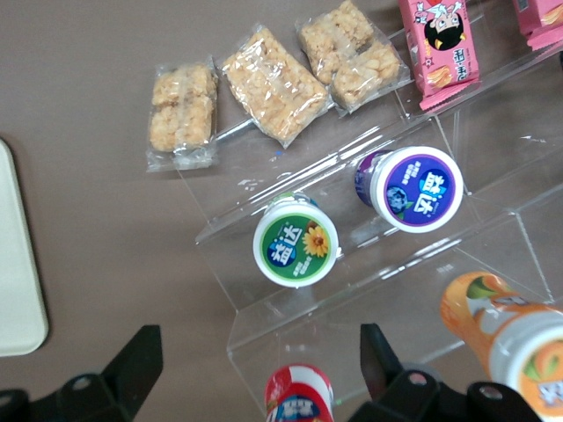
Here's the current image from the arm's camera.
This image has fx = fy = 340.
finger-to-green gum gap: 7.0 cm
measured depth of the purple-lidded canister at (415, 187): 20.9 cm
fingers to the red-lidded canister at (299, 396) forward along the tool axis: 5.5 cm
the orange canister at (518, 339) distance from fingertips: 12.5 cm
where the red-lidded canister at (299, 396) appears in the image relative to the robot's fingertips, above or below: below
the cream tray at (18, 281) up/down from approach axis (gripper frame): 6.2 cm down
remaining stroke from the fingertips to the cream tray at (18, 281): 23.8 cm
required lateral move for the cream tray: left
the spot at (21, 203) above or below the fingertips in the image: above
